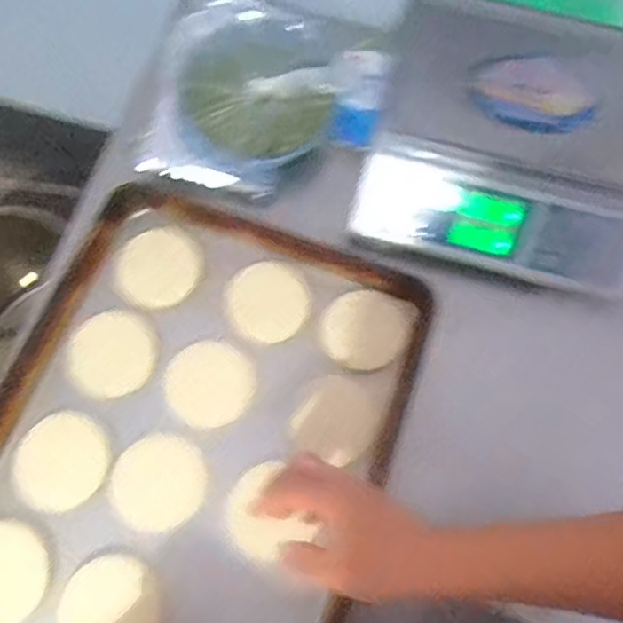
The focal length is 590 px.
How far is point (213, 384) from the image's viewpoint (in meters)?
0.648

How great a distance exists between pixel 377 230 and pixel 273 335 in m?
0.182

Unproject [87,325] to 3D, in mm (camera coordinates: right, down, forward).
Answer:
(-252, 15, 667)

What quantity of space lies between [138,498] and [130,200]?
1.151 ft

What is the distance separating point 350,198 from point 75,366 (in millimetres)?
368

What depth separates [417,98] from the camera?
2.275 ft

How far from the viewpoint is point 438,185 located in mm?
682

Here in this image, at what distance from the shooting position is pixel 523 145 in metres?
0.649

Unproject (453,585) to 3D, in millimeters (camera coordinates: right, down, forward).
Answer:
(97, 186, 403)

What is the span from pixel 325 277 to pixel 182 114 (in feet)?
0.885

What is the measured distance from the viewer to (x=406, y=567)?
0.413m

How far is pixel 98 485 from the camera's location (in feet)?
2.052

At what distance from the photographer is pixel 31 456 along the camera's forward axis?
0.613m

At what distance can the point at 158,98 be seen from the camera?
72.8cm

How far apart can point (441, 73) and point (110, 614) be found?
0.688 m

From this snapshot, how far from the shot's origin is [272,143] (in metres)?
0.722

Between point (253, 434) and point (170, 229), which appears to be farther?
point (170, 229)

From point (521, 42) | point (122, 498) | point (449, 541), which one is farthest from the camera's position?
point (521, 42)

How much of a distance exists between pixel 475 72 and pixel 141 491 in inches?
23.72

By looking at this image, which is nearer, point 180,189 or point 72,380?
point 72,380

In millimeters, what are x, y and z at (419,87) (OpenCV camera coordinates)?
(126, -261, 690)

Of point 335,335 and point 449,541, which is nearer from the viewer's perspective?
point 449,541

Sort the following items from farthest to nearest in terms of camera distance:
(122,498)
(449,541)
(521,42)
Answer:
(521,42) → (122,498) → (449,541)
